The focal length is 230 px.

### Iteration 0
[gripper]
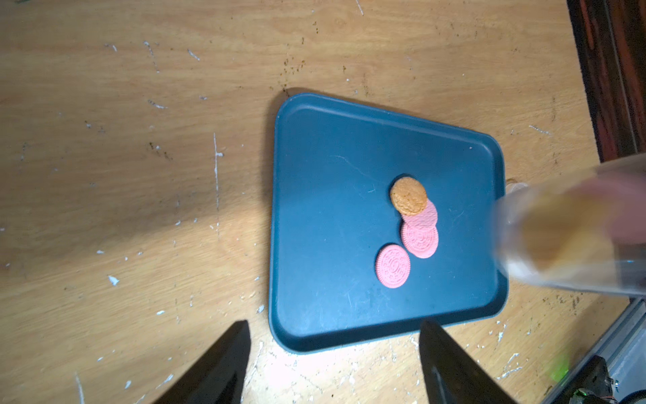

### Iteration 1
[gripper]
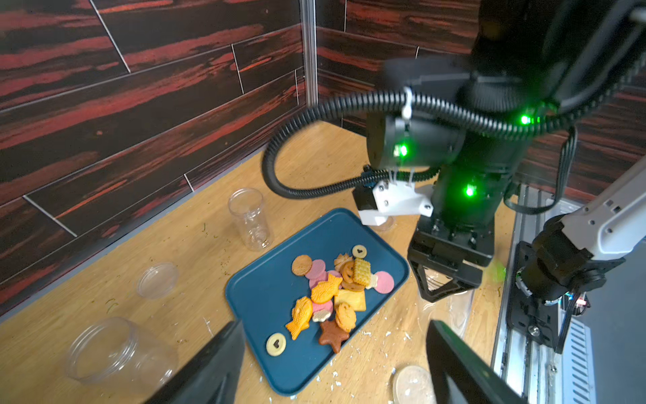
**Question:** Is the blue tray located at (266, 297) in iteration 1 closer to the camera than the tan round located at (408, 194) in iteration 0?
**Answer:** Nope

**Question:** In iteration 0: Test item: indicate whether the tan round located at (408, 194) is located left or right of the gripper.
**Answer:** right

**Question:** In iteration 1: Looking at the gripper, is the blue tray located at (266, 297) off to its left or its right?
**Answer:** left

